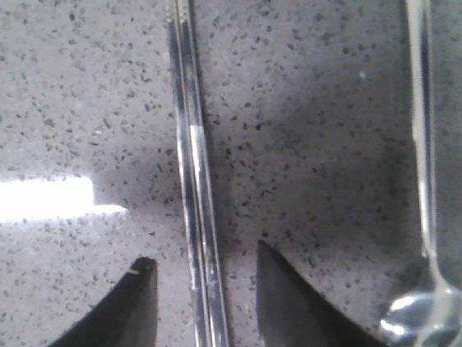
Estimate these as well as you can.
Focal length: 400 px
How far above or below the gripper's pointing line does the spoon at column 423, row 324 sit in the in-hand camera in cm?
down 4.1 cm

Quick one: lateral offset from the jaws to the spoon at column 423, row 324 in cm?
right 8.4 cm

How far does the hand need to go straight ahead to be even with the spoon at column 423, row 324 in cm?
around 3.2 cm

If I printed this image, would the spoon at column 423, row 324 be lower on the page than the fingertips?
yes

